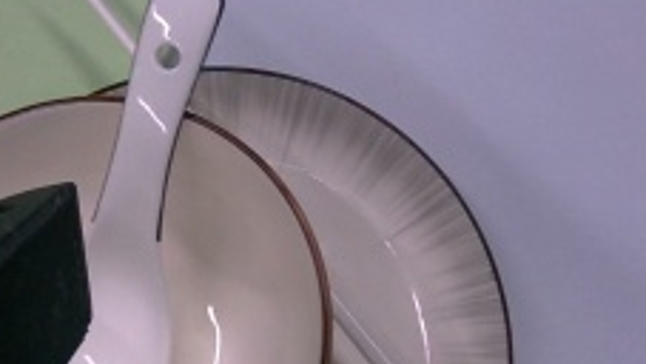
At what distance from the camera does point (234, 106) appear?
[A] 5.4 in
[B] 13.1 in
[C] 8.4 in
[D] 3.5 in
C
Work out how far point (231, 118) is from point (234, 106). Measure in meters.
0.005 m
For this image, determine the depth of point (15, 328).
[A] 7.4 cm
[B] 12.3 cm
A
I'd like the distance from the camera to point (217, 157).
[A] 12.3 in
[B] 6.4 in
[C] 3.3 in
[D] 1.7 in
B
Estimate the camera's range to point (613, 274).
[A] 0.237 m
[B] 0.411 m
A
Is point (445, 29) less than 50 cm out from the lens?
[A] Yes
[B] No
A
